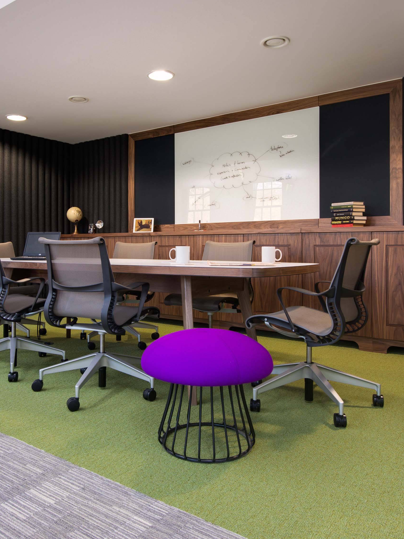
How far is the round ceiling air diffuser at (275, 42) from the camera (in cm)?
344.7
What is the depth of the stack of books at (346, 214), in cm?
420.7
